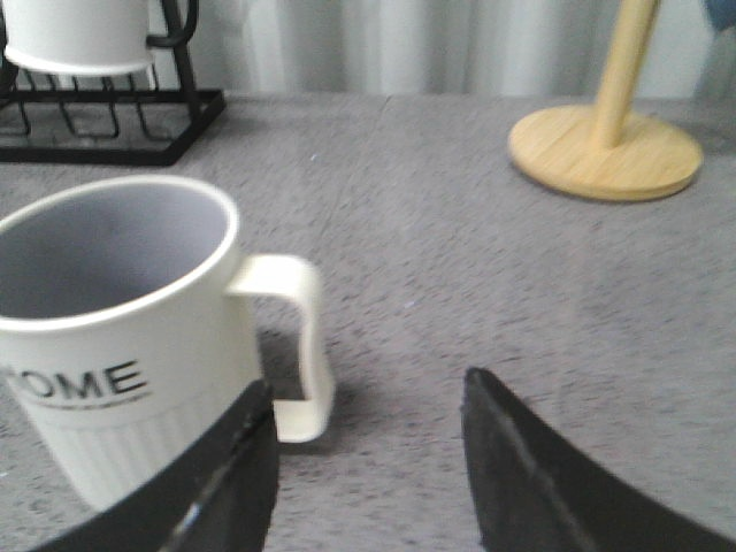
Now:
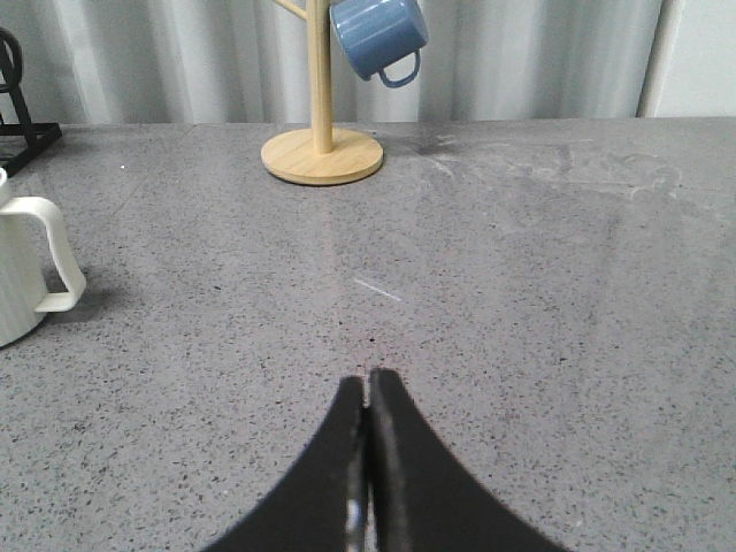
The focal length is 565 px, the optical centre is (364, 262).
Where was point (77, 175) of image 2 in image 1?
[257, 166]
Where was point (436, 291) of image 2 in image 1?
out of view
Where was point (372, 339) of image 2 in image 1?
out of view
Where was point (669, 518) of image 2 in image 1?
out of view
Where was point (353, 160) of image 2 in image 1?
[659, 162]
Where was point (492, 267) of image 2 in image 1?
out of view
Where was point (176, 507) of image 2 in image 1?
out of view
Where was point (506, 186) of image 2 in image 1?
out of view
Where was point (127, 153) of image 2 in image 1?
[313, 136]
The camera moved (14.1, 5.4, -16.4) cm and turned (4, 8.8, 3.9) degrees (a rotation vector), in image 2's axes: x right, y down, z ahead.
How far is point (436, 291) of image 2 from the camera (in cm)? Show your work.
Same point in image 1: out of view, so can't triangulate
Depth ≈ 39.9 cm
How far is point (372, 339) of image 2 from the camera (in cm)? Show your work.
Same point in image 1: out of view, so can't triangulate
Depth ≈ 35.5 cm
